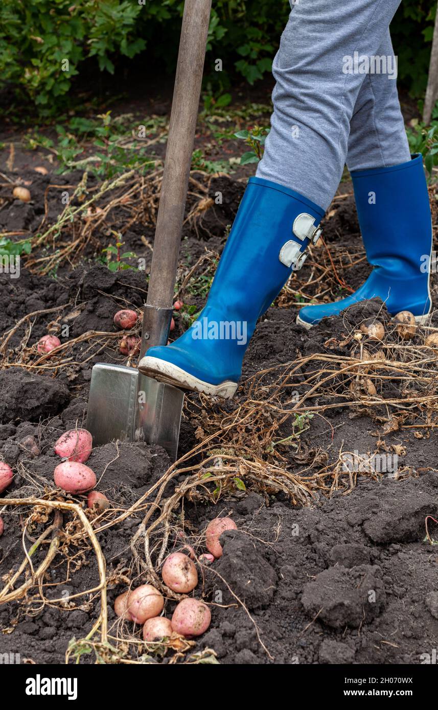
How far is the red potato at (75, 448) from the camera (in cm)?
229.9
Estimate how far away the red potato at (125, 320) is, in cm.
266.9
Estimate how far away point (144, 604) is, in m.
2.087
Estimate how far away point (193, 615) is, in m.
2.066
